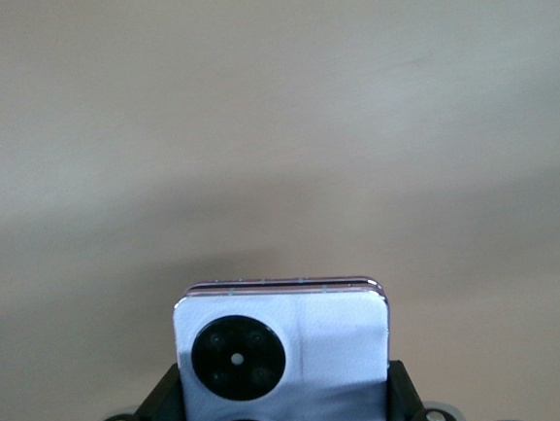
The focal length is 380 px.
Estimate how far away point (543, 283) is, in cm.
32.0
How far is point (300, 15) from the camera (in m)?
0.268
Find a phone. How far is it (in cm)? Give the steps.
Location: (281, 374)
Opposite edges: (180, 371), (386, 371)
Apparent size = 386 - 180 = 206 px
True size ≈ 7.3 cm
Depth = focal length · true size / apparent size = 380 · 7.3 / 206 = 13.5 cm
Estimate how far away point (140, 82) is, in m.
0.276
